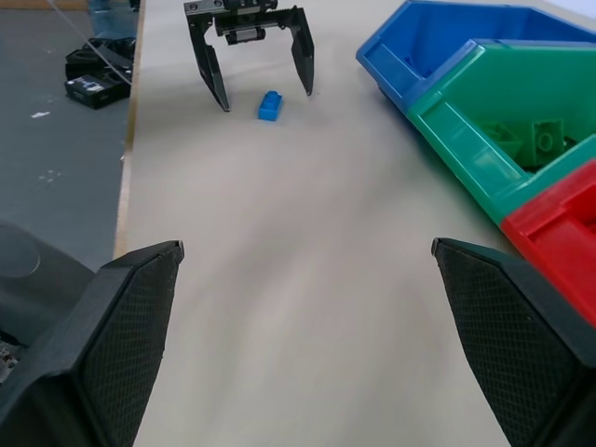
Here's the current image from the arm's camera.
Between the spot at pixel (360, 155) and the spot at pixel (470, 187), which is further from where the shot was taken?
The spot at pixel (360, 155).
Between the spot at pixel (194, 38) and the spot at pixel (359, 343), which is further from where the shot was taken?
The spot at pixel (194, 38).
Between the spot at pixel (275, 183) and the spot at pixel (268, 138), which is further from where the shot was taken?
The spot at pixel (268, 138).
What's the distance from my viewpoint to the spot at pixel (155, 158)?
Roughly 26.0 cm.
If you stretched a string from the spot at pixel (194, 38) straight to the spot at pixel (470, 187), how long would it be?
Roughly 24.2 cm.
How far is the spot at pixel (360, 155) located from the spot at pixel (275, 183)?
Roughly 7.6 cm.
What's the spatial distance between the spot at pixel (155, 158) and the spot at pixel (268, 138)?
Roughly 8.7 cm.
